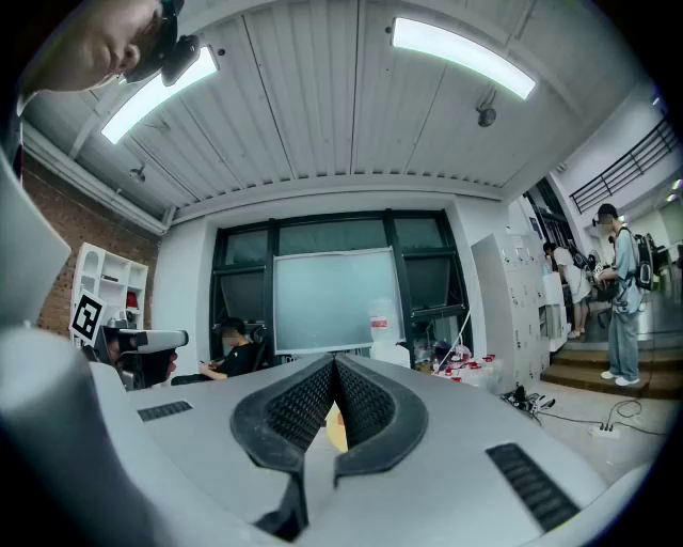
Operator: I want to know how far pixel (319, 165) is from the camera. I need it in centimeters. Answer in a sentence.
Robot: In this image, the depth of pixel (319, 165) is roughly 170.5 cm.
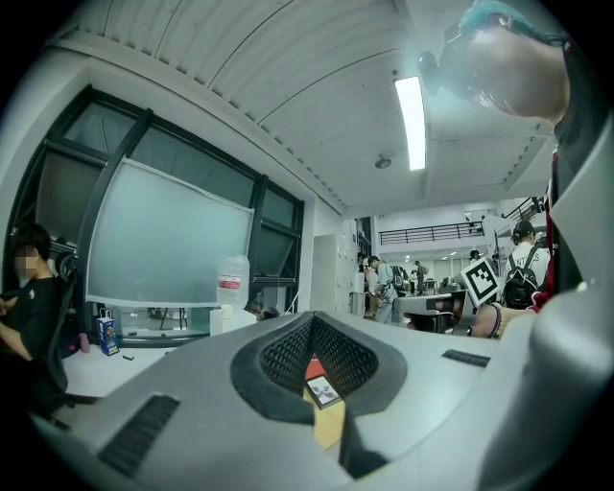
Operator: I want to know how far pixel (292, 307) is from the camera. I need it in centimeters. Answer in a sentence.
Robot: In this image, the depth of pixel (292, 307) is roughly 231.9 cm.
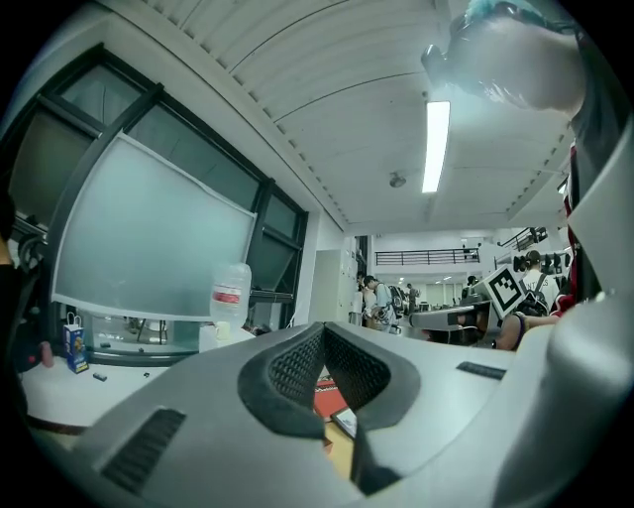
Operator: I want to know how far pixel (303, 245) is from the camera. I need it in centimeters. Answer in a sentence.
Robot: In this image, the depth of pixel (303, 245) is roughly 249.9 cm.
